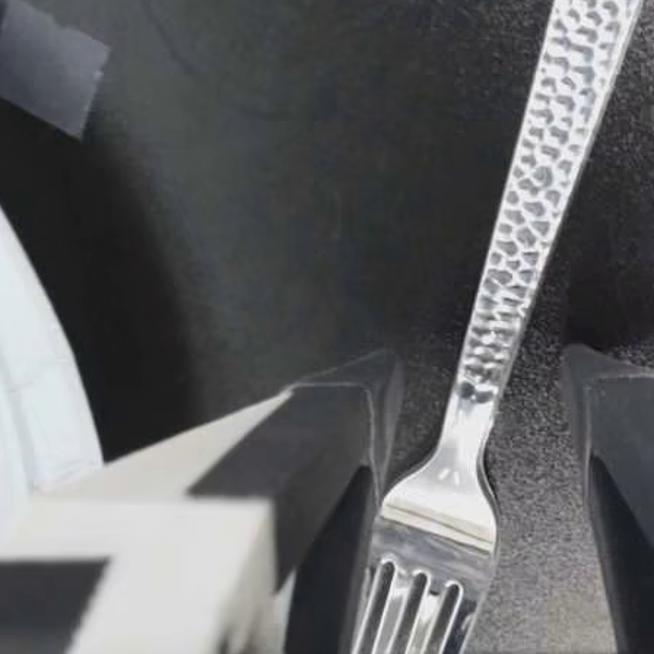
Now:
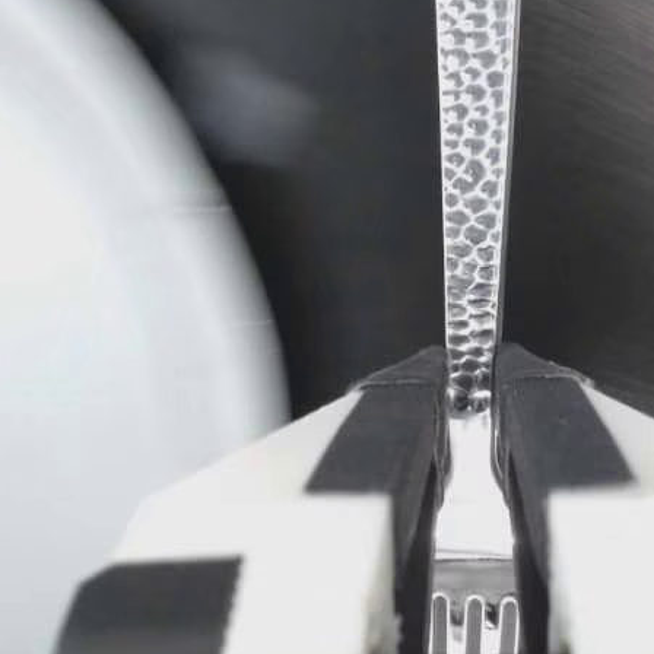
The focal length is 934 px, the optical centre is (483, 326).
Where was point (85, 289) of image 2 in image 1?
out of view
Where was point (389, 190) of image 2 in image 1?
[224, 146]
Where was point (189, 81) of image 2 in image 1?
out of view
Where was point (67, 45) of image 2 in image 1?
out of view
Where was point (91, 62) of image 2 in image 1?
out of view
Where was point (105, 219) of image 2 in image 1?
out of view
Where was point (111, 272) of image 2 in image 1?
out of view
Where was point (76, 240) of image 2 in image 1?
out of view
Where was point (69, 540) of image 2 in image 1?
out of view
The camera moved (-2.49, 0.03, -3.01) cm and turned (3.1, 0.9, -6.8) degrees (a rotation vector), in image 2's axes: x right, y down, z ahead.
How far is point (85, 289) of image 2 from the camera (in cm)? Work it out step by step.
Match in image 1: out of view, so can't triangulate
Depth ≈ 20.9 cm
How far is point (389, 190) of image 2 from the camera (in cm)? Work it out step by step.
Match in image 1: (224, 146)
Lens distortion: small
Corrected for the turn = (224, 146) rotated by (-3.1, -0.9, 6.8) degrees = (231, 167)
Parallax in x = 231 - 389 = -158 px
Pixels from centre = 231 - 483 = -252 px
Depth = (focal length · move right - pixels from centre · move ahead) / parallax = (934 · (-2.49) - (-252) · (-3.01)) / (-158) = (-2325.66 - 758.52) / (-158) = -3084.18 / (-158) = 19.5 cm
